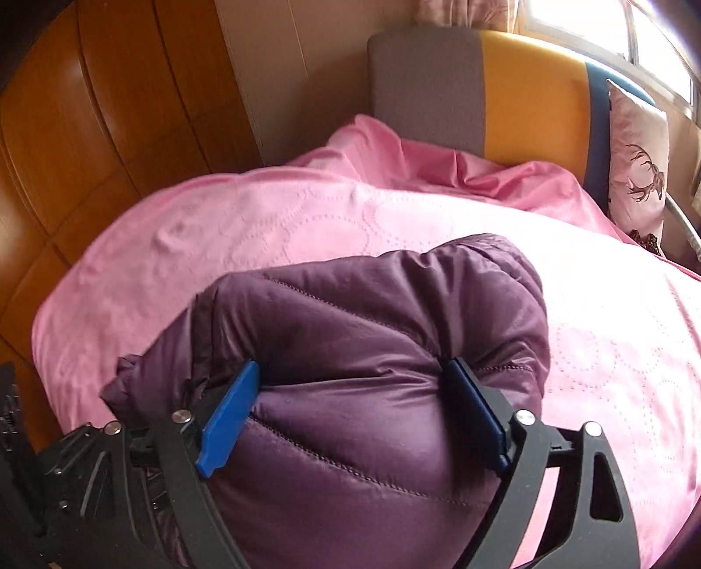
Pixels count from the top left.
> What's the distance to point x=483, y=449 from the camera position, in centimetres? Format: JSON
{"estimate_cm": 7.0}
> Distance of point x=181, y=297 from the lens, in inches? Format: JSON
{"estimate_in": 9.7}
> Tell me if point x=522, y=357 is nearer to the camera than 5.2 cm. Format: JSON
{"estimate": false}
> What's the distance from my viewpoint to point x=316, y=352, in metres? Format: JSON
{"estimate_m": 0.105}
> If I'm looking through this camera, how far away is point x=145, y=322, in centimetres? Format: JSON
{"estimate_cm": 23.6}
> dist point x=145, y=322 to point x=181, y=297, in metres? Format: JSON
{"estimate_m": 0.056}
